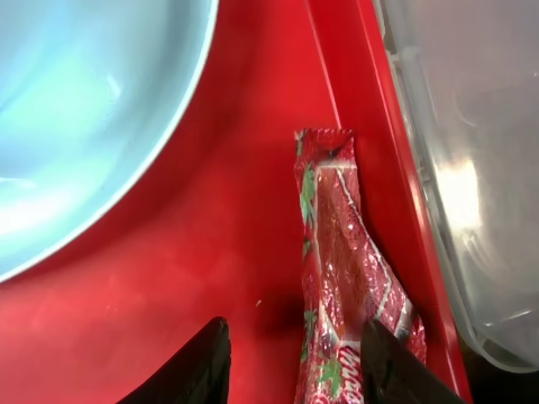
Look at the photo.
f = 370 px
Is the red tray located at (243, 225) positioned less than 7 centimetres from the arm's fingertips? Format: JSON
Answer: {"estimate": true}
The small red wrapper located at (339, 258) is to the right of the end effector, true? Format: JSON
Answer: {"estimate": true}
